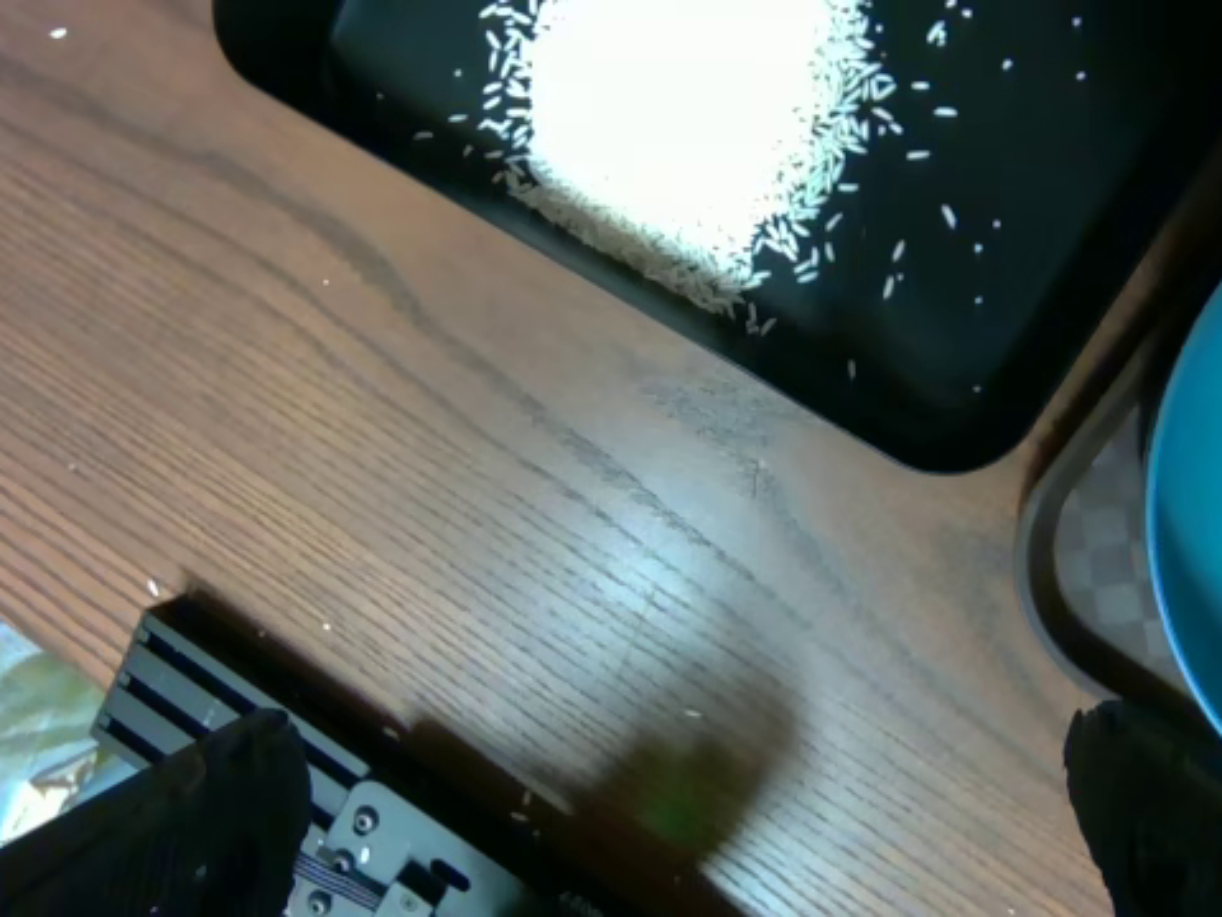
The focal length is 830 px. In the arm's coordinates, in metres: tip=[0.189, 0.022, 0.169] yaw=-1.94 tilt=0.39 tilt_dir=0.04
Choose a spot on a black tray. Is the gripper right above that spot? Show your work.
Black tray: pixel (1067, 154)
Going straight down, the gripper lands at: (768, 511)
Gap right in the picture: about 0.086 m
Gap up in the picture: about 0.110 m
Picture right, in the arm's axes = (cos(yaw), sin(yaw)) = (cos(-1.94), sin(-1.94)) = (-0.361, -0.933)
Picture up, in the arm's axes = (-sin(yaw), cos(yaw)) = (0.933, -0.361)
Move = gap right * picture right + gap up * picture up = 0.086 * (-0.361, -0.933) + 0.110 * (0.933, -0.361) = (0.072, -0.120) m
New position = tip + move = (0.189, 0.022) + (0.072, -0.120) = (0.261, -0.098) m
Length of the move = sqrt(0.072^2 + (-0.120)^2) = 0.140 m
Lined up (within 0.02 m)? 0.140 >= 0.02, so no
